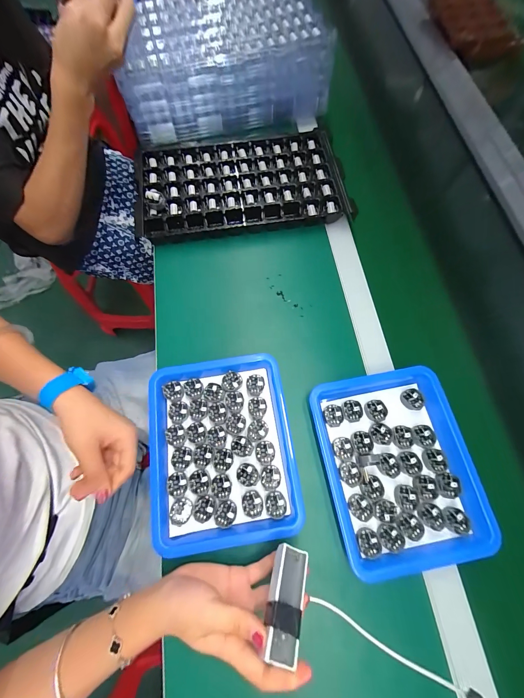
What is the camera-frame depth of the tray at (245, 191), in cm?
49.4
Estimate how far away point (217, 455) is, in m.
0.34
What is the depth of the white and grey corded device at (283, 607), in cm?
24.7
